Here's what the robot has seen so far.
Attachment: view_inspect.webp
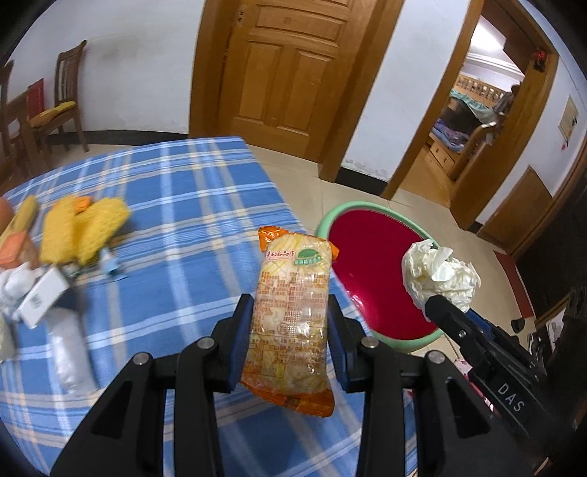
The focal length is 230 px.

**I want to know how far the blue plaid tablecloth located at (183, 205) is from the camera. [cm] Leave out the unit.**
24.1

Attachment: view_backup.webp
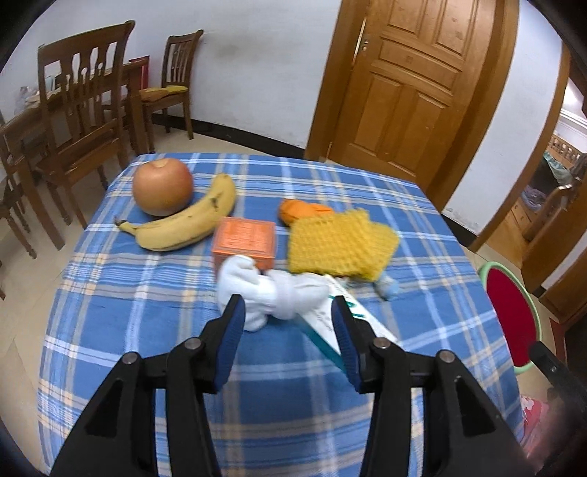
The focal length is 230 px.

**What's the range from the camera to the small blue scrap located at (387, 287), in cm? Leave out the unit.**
20.5

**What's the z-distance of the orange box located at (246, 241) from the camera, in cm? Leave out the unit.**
17.5

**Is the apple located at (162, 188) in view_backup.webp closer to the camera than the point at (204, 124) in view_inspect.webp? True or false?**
True.

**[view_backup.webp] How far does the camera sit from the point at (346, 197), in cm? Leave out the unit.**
32.6

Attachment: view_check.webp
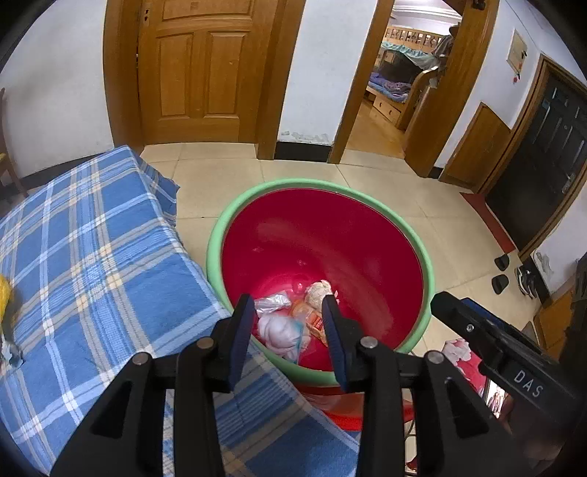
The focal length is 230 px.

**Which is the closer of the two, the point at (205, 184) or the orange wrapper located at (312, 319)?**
orange wrapper located at (312, 319)

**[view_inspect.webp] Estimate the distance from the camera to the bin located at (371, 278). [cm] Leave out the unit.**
48.0

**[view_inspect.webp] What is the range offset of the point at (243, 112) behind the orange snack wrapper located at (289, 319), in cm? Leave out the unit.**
120.8

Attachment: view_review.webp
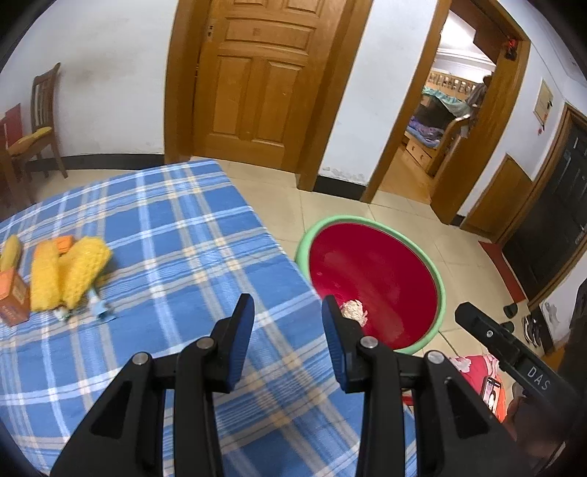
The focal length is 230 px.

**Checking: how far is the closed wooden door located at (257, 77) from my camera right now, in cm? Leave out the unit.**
108.8

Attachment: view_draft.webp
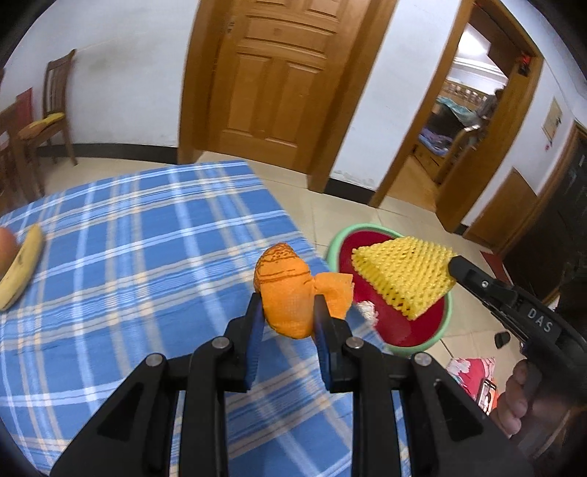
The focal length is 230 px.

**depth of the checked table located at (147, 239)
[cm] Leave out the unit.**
23.1

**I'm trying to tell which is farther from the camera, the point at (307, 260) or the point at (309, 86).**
point at (309, 86)

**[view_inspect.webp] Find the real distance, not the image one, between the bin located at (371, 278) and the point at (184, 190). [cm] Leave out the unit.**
41.2

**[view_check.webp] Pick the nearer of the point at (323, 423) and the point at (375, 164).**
point at (323, 423)

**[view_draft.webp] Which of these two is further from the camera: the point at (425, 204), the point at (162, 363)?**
point at (425, 204)

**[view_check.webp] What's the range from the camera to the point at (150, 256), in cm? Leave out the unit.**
15.8

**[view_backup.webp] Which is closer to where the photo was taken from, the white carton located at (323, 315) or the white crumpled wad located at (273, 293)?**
white crumpled wad

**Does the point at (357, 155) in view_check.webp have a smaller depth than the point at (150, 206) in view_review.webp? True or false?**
False.

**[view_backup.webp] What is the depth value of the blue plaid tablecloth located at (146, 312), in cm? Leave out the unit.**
15.8

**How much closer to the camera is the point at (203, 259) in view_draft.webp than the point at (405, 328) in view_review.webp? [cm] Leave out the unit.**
10.0

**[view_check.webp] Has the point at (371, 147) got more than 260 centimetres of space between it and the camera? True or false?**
False.

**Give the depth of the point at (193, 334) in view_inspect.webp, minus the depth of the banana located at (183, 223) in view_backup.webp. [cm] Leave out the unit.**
-3.8

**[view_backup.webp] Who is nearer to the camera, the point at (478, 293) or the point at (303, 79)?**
point at (478, 293)

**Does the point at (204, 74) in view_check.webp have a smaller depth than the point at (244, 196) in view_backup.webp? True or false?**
False.

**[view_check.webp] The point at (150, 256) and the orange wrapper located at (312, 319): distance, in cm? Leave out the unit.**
31.7

